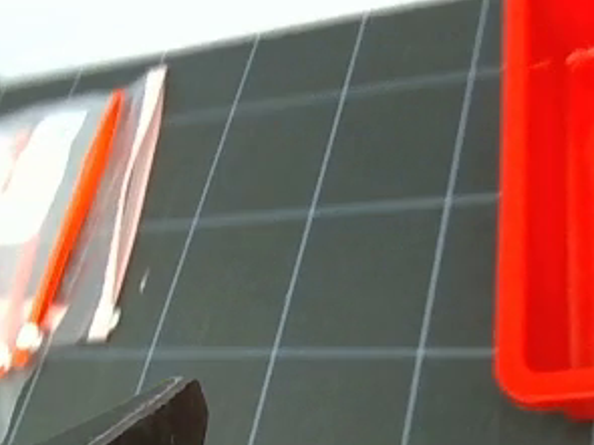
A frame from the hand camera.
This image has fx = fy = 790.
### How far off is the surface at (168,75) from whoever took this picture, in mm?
~745mm

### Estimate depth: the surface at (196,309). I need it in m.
~0.571m

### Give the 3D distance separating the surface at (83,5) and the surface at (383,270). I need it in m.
~0.427m

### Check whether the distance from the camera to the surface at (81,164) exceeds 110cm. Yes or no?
No

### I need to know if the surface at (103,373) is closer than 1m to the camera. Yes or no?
Yes

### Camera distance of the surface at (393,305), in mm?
~487mm

